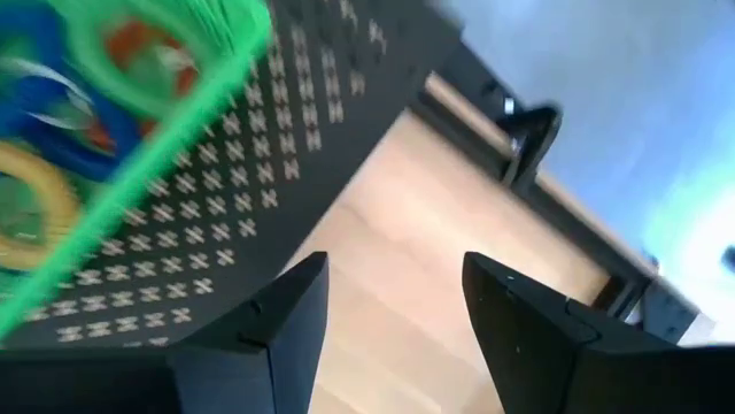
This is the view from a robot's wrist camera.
Query: How far into the scene is the spot at pixel x=466, y=282, counting from the camera?
1. 1.4 inches
2. 7.0 inches
3. 4.1 inches
4. 2.4 inches
Result: 3. 4.1 inches
Query: How far do you reckon the spot at pixel x=62, y=97 is from the spot at pixel x=587, y=265?
1. 4.1 inches
2. 16.0 inches
3. 8.1 inches
Result: 2. 16.0 inches
Query: How far is the spot at pixel x=466, y=282 to the spot at pixel x=524, y=357?
1. 1.3 inches
2. 1.9 inches
Result: 1. 1.3 inches
Query: Is the spot at pixel x=62, y=97 in excess of 2.3 inches from the lens?
1. No
2. Yes
Result: 2. Yes
Query: Where along the depth axis is the spot at pixel x=587, y=265, counting from the camera?
1. 3.1 inches
2. 6.6 inches
3. 14.2 inches
4. 30.4 inches
Result: 3. 14.2 inches
Query: how far is it the spot at pixel x=256, y=131 to the spot at pixel x=420, y=151
1. 3.8 inches
2. 1.9 inches
3. 0.9 inches
4. 7.6 inches
Result: 4. 7.6 inches
